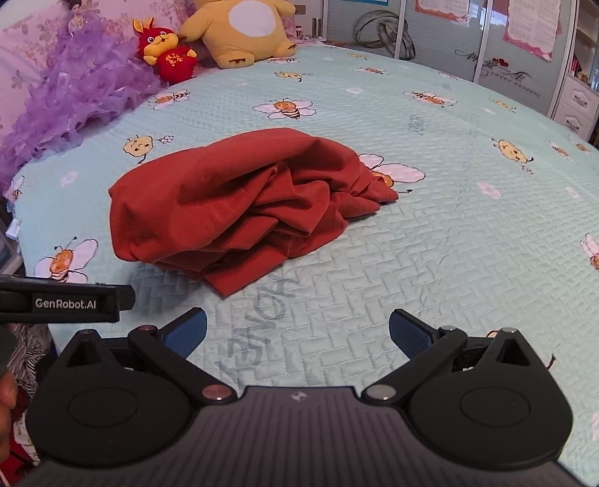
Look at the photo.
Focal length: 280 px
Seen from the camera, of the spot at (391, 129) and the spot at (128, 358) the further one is the spot at (391, 129).
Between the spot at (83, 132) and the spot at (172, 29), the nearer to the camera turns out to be the spot at (83, 132).
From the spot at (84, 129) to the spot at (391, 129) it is 819 mm.
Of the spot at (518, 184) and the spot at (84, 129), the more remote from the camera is the spot at (84, 129).
